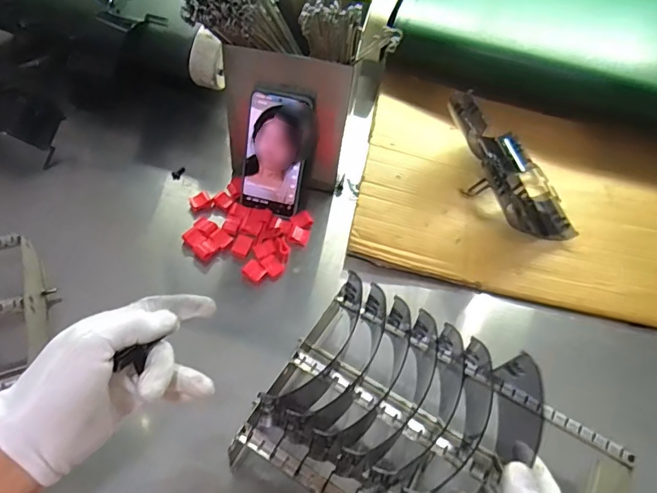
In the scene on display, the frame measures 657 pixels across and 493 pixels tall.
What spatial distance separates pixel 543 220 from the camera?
2.162 feet

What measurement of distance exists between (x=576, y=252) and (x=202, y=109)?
610 millimetres

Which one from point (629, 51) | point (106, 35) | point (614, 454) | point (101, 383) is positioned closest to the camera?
point (101, 383)

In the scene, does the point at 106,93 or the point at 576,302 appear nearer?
the point at 576,302

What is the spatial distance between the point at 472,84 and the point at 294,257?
0.403 metres

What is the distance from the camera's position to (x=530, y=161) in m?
0.726

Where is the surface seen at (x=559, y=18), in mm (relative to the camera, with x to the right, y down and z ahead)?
(359, -356, 786)

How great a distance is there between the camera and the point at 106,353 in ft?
0.939

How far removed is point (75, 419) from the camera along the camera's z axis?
280 mm

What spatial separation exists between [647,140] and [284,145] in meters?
0.570

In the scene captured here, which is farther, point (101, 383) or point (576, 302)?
point (576, 302)

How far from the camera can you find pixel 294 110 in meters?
0.571

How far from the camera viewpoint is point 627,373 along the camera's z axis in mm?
594

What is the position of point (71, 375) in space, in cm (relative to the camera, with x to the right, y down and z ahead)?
(-14.9, 7.5, 27.2)

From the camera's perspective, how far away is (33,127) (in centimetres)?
68.0

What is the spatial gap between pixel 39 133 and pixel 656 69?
2.955 feet

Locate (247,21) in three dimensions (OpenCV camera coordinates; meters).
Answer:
(-0.080, -0.222, 0.475)

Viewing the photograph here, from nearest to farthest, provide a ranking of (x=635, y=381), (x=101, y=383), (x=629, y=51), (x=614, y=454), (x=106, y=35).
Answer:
(x=101, y=383), (x=614, y=454), (x=635, y=381), (x=106, y=35), (x=629, y=51)

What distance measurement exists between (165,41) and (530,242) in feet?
1.949

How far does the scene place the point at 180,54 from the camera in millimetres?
742

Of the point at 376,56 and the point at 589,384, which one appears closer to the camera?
the point at 589,384

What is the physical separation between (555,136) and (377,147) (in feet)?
0.929

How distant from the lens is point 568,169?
745mm
